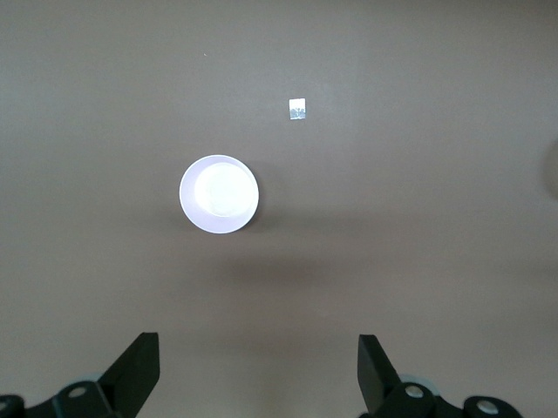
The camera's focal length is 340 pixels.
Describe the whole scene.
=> A round, whitish dish-like object sits on a plain grey-brown surface, with a small shiny square patch near it. Two black gripper fingers reach in from the bottom corners, and a faint dark spot shows at the right edge.
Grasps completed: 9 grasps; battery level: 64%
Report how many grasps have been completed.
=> 9 grasps have been completed.
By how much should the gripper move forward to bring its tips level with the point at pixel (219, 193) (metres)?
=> Roughly 0.390 metres
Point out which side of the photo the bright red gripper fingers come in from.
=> The gripper fingers are black, not bright red, and they come in from the bottom corners.
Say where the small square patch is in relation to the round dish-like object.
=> The small square patch is above and to the right of the round dish-like object in the photo.
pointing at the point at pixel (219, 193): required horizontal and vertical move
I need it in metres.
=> Left 0.092 metres; up 0.059 metres
